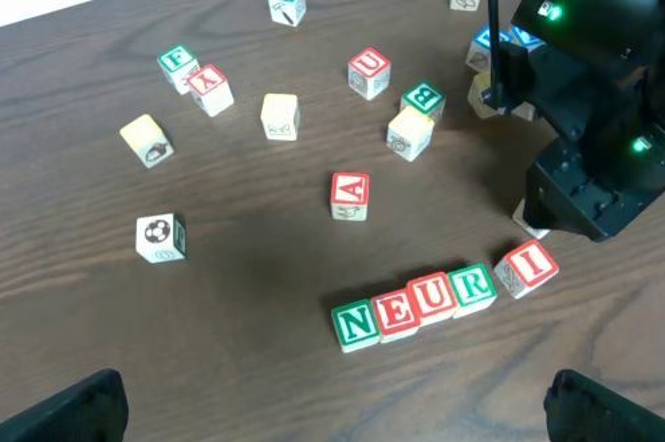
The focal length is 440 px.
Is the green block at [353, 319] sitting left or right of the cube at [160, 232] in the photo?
right
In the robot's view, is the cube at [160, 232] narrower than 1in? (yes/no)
no
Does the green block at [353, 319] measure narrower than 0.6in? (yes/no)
no
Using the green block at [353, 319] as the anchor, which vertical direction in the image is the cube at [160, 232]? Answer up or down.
up
